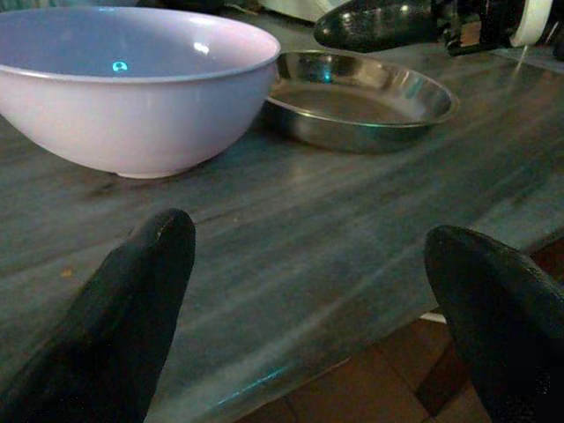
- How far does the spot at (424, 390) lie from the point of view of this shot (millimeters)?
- Around 799 mm.
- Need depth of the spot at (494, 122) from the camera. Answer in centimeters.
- 33.6 cm.
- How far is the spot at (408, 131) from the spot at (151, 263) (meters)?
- approx 0.216 m
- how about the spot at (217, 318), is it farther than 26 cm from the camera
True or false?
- false
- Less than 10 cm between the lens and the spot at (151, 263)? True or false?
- true
